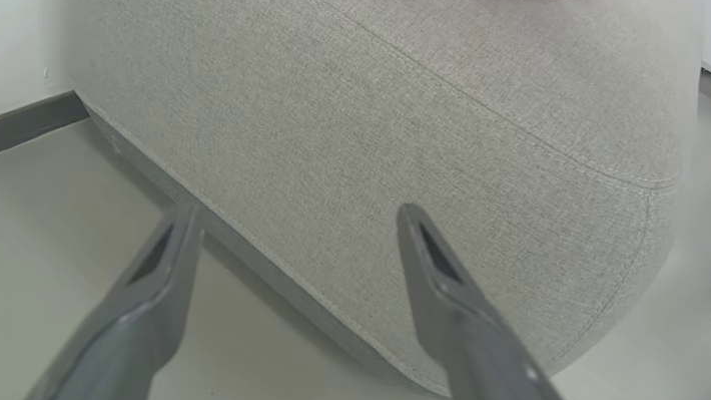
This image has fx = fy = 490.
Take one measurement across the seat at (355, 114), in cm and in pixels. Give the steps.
Real span ≈ 53.0 cm
Edges: (67, 7), (671, 232)
Span in pixels = √((671 - 67)² + (232 - 7)²) = 645 px
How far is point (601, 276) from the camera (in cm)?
31.2
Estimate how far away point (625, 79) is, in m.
0.352
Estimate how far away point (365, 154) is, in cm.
34.7
